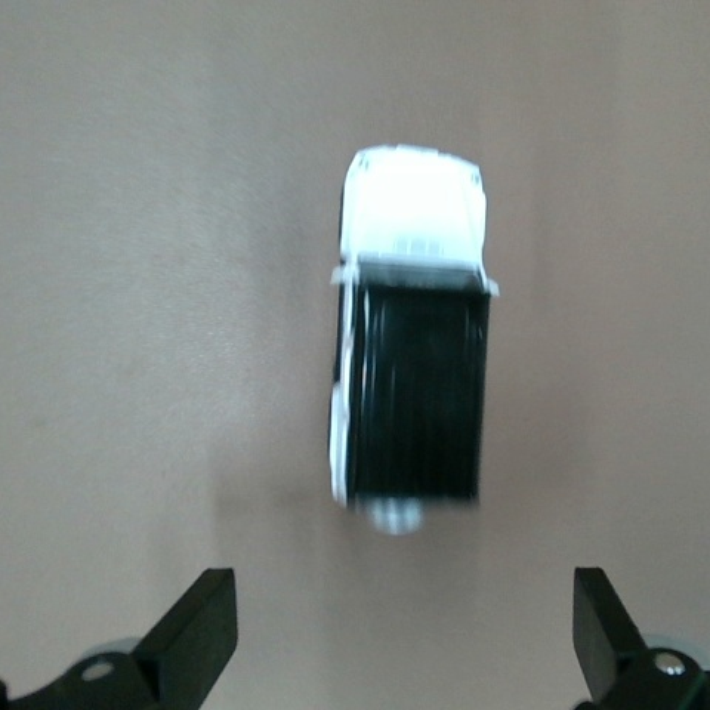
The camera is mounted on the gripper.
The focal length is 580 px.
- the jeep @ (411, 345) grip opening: 0.038 m.
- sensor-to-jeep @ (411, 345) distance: 0.143 m.
